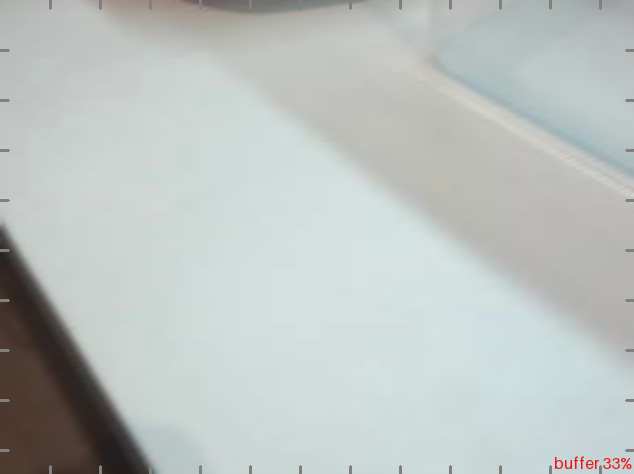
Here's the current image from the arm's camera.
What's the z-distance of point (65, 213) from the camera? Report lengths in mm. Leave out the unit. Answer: 262
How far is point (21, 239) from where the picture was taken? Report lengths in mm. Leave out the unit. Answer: 253
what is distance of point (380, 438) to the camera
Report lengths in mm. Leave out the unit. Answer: 200
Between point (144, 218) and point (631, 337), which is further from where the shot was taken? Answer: point (144, 218)
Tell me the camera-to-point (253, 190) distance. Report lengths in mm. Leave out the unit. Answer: 270
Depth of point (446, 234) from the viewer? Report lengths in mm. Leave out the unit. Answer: 253
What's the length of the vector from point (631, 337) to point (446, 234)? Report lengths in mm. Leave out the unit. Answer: 60
